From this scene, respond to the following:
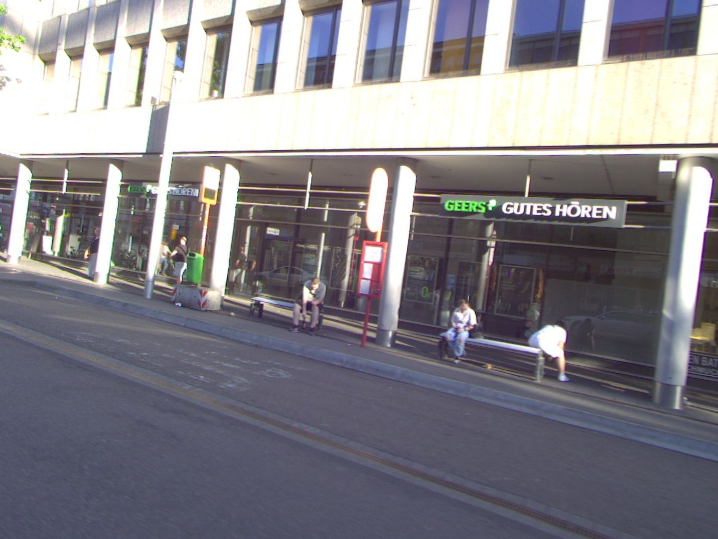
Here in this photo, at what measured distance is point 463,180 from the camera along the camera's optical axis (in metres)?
11.7

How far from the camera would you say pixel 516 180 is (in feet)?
36.4

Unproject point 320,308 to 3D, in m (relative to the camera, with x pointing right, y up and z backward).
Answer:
(-0.83, -0.81, -10.68)

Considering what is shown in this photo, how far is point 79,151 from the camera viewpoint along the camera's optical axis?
52.5 ft

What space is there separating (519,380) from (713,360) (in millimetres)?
4709

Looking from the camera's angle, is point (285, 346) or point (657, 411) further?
point (285, 346)

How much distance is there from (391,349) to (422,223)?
6.28m

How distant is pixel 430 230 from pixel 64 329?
10762 millimetres

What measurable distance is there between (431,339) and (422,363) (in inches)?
165

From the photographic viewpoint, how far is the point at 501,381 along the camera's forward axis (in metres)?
8.06

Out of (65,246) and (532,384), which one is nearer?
(532,384)

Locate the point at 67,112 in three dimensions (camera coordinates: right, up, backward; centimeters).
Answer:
(-997, 517, -1692)

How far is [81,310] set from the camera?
34.6 ft

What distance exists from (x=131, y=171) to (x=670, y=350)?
1682 cm

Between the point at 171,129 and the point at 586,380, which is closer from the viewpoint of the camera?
the point at 586,380

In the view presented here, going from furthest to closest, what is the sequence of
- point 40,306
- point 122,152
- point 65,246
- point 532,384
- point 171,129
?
point 65,246 → point 122,152 → point 171,129 → point 40,306 → point 532,384

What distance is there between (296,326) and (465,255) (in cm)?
625

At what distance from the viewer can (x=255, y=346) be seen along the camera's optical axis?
9.11 meters

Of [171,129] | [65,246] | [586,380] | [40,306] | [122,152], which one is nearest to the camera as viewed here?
[586,380]

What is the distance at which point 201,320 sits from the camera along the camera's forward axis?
33.4 feet

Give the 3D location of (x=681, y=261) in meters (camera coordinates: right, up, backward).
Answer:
(5.06, 0.11, -7.82)

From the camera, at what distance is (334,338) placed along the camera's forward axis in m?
10.5

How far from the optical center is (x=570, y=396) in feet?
25.0
